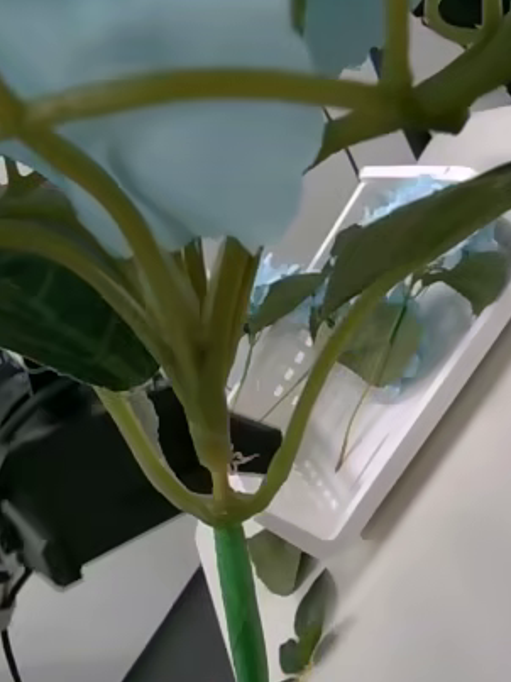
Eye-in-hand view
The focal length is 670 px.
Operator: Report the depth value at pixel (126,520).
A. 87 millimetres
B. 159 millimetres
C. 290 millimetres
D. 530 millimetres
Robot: C
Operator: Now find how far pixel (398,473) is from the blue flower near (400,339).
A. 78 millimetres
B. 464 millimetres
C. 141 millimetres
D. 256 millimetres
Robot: C
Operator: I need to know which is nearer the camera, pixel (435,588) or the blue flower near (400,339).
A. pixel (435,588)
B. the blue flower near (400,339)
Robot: A
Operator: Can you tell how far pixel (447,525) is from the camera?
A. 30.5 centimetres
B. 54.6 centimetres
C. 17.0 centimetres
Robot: B
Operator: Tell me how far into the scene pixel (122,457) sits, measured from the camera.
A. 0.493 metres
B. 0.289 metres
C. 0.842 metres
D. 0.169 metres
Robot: B
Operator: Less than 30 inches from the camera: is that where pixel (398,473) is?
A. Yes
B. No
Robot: A
